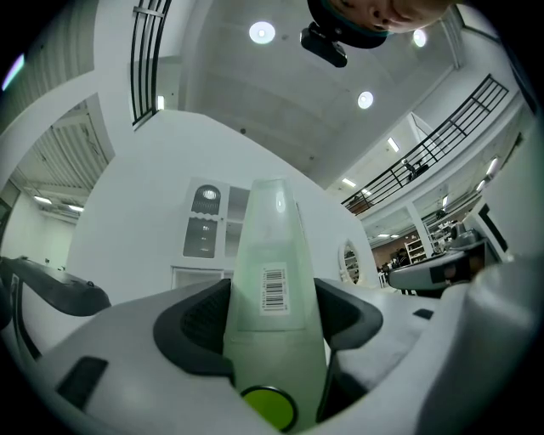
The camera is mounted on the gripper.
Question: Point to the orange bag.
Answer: I can't see the orange bag here.

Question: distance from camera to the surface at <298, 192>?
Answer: 179.2 centimeters

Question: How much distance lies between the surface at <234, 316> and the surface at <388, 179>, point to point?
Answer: 531.4 centimeters

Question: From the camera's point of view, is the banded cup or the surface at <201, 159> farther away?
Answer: This image doesn't seem to have a banded cup in it.

